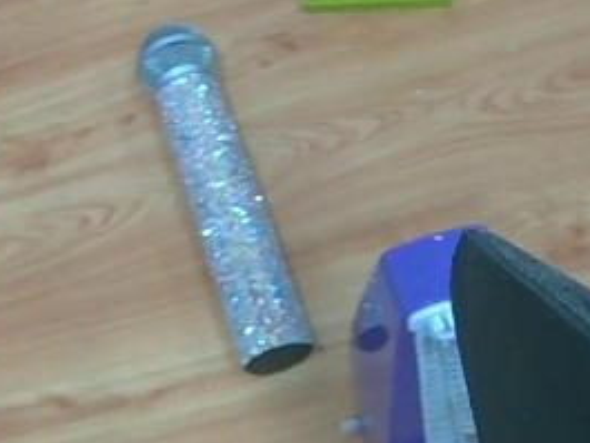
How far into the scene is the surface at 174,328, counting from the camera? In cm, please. 55.7 centimetres.
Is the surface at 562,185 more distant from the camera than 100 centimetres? No.
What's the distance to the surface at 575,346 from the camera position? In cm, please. 10.8 centimetres.
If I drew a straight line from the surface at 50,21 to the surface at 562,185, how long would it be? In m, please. 0.370 metres.
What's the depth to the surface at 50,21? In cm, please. 67.9 centimetres.
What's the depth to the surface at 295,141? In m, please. 0.602 metres.
